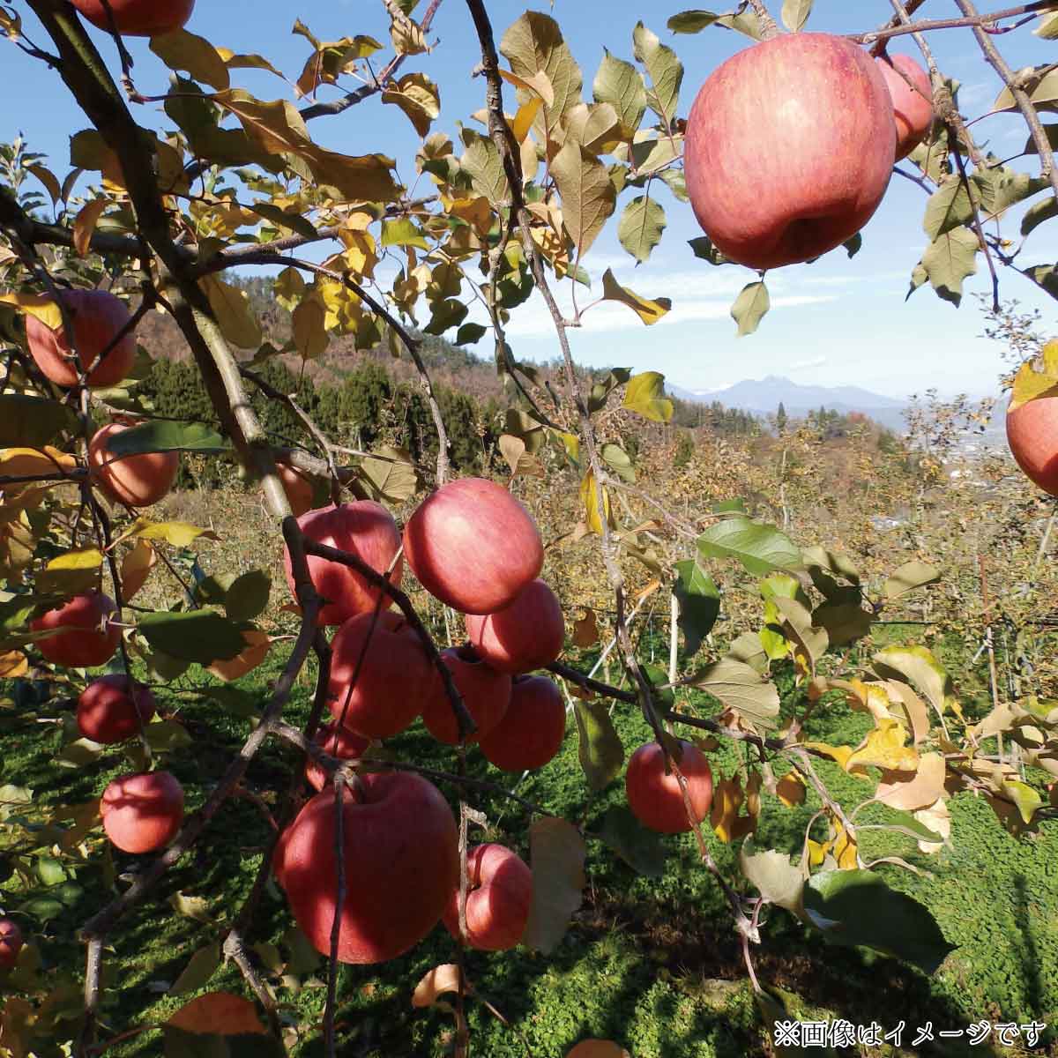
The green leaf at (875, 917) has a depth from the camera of 19.0 inches.
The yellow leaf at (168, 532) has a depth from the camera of 24.8 inches.
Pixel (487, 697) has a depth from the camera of 28.2 inches.
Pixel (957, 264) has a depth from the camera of 27.7 inches.
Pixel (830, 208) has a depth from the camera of 20.6 inches.
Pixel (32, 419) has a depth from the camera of 23.8 inches.
